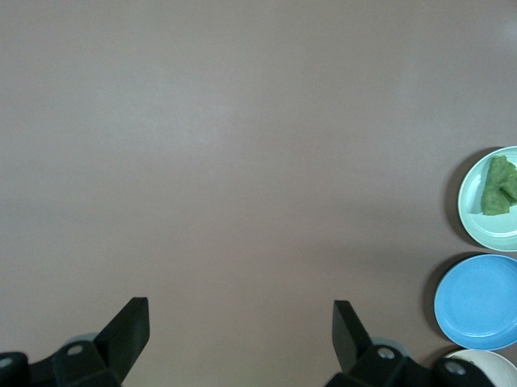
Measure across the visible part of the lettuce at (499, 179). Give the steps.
True size ~ 10.7 cm
Endpoints: (499, 156), (499, 214)
Size in pixels = 214 - 156 = 58 px
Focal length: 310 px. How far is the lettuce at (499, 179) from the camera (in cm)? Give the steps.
Distance = focal length * true size / size in pixels = 310 * 10.7 / 58 = 57.2 cm
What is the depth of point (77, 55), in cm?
59.6
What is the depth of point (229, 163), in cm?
61.1
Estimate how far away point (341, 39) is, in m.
0.57
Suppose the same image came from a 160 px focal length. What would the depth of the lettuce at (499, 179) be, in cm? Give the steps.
Distance = focal length * true size / size in pixels = 160 * 10.7 / 58 = 29.5 cm
